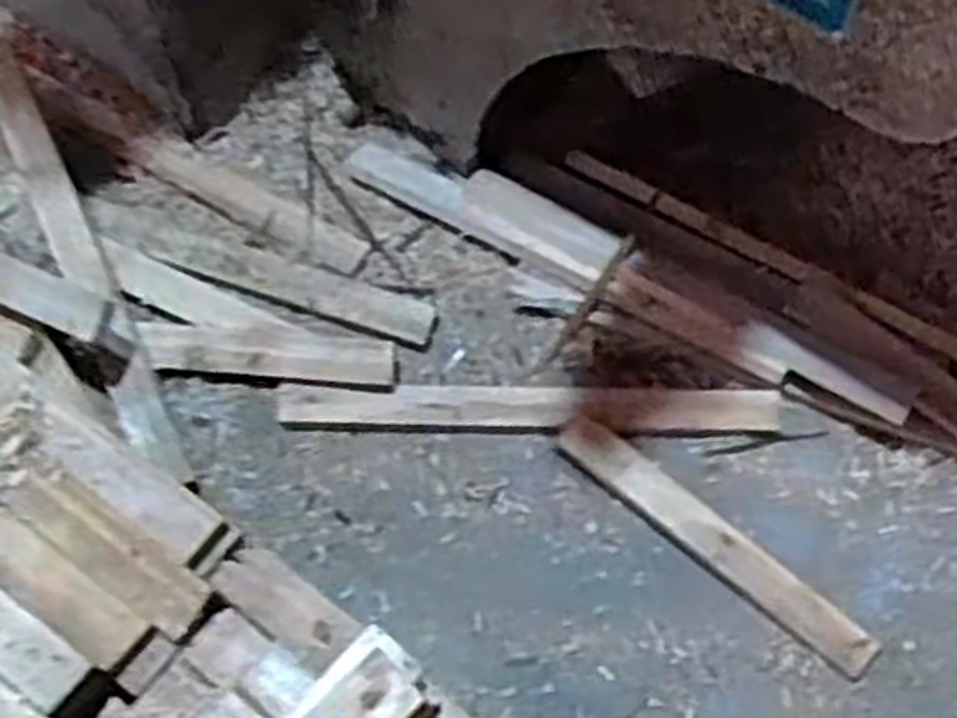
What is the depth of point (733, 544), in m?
1.049
